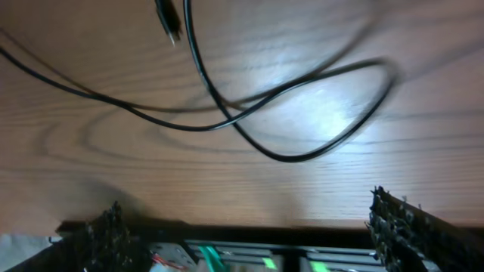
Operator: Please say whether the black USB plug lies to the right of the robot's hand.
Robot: No
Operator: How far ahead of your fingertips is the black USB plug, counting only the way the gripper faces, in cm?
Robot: ~12 centimetres
